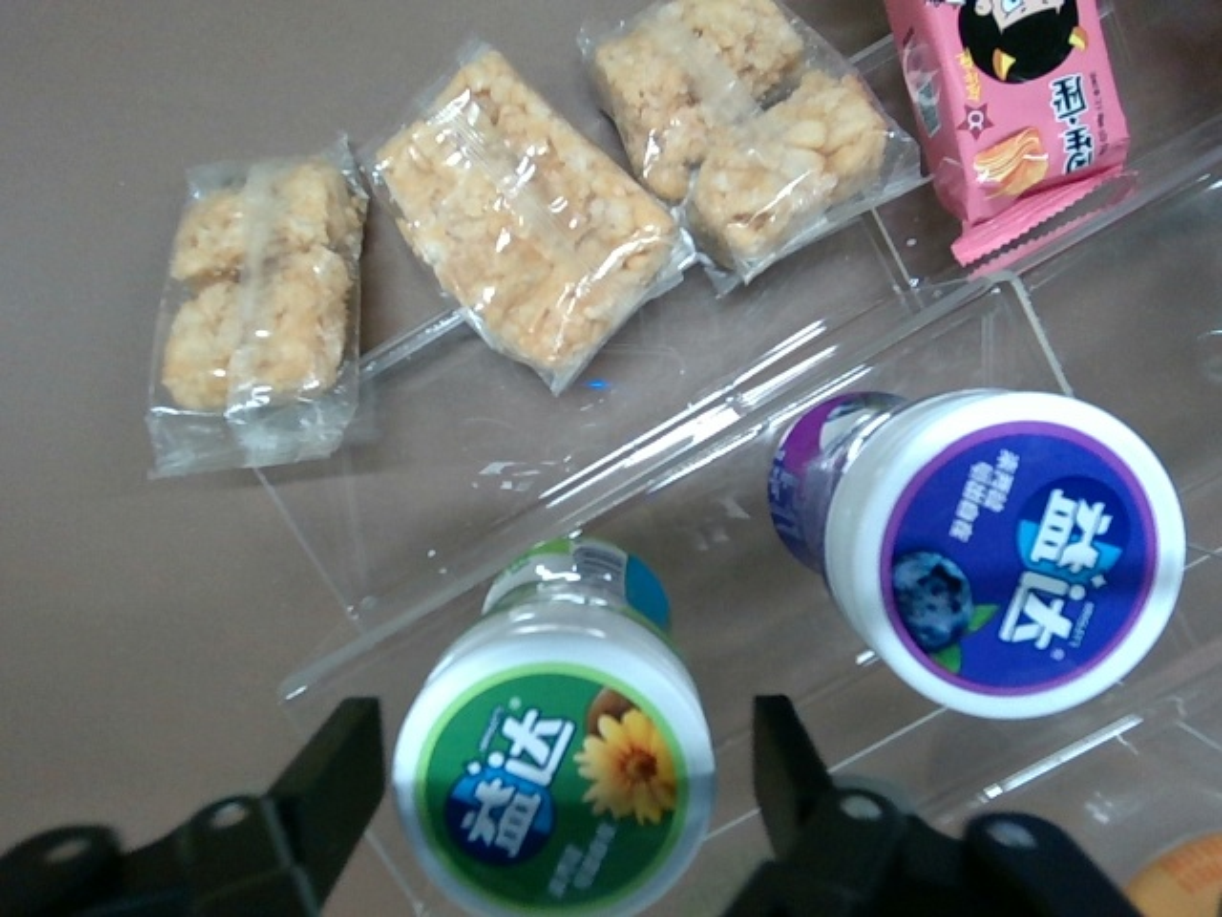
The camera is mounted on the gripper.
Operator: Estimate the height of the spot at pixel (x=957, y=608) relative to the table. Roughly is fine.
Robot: 17 cm.
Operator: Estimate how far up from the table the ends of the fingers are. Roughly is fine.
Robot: 14 cm.
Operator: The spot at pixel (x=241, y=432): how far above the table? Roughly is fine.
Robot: 5 cm.
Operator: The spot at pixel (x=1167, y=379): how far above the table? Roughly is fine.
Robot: 0 cm.
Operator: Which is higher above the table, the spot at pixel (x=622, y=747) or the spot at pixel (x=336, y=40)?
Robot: The spot at pixel (x=622, y=747).
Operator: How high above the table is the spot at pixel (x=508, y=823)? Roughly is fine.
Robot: 17 cm.
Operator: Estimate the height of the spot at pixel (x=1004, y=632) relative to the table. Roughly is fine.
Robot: 17 cm.
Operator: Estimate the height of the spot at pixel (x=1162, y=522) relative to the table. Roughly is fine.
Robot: 17 cm.
